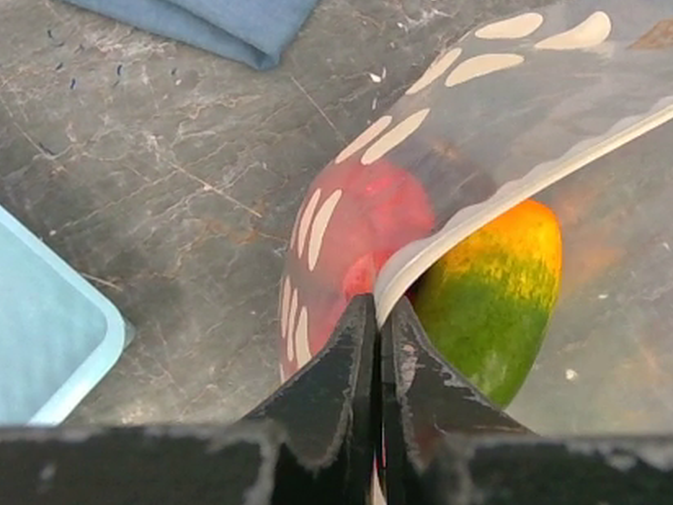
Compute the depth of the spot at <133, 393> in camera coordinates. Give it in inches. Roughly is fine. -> Around 14 in.
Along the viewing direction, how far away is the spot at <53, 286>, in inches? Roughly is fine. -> Around 14 in.
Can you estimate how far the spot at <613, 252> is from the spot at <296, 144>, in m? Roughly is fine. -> Around 0.22 m.
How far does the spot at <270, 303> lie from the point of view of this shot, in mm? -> Around 378 mm.
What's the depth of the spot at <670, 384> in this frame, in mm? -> Around 394 mm.
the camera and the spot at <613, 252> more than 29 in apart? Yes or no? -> No.
